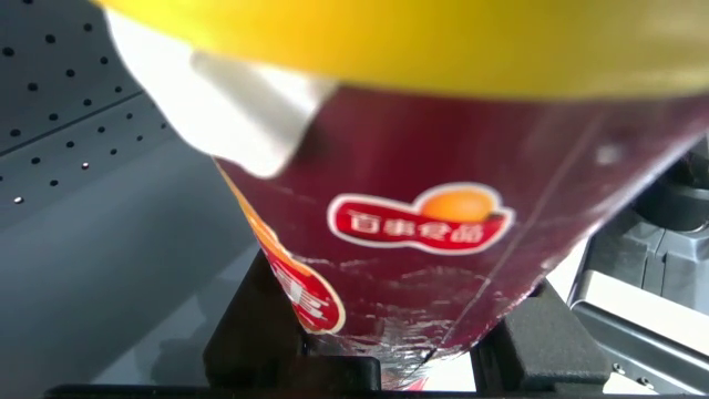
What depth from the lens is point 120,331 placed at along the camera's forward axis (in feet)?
0.726

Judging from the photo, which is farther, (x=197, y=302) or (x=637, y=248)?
(x=637, y=248)

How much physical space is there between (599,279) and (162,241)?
0.479m

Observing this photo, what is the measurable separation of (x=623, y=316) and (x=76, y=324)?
20.17 inches

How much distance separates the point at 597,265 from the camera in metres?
0.458

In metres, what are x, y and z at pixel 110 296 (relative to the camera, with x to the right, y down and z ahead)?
(-0.161, 0.061, 0.234)

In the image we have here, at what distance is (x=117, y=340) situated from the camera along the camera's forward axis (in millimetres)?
218

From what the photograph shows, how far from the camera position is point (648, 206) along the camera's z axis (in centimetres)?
49.5

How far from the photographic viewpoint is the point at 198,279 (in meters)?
0.250

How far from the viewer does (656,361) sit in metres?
0.385

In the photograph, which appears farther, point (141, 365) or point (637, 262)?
point (637, 262)

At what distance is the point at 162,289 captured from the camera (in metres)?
0.242

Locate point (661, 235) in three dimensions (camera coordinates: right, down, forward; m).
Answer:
(0.413, 0.042, 0.483)

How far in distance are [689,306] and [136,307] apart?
0.567m

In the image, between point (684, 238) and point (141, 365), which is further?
point (684, 238)

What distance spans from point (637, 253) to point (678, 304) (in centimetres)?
7.4

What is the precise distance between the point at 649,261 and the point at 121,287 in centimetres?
57.7

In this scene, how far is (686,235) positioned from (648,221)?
1.67 inches

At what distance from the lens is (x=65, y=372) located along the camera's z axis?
0.668 ft

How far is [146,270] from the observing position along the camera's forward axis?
24.9 cm

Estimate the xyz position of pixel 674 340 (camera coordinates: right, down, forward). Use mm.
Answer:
(343, 147, 385)
